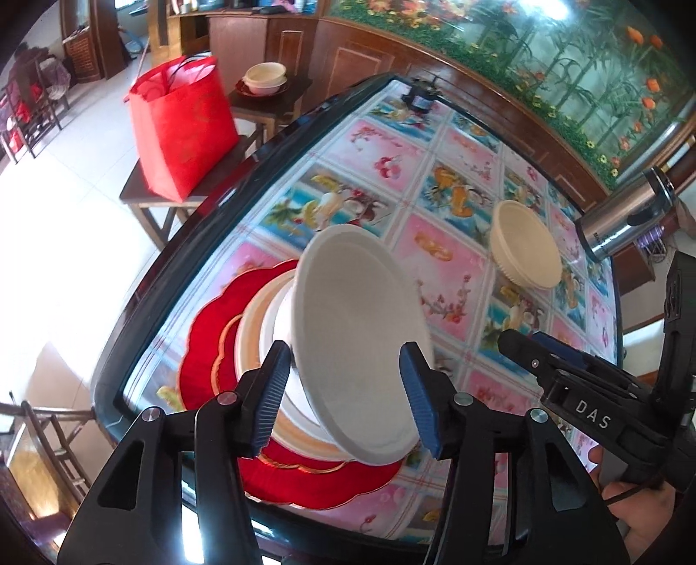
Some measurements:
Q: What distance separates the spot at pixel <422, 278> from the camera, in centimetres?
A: about 29.4 cm
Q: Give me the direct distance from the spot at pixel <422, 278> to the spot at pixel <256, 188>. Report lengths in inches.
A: about 8.6 in
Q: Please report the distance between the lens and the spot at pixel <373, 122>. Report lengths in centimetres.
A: about 39.2 cm
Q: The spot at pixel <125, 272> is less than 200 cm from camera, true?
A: yep
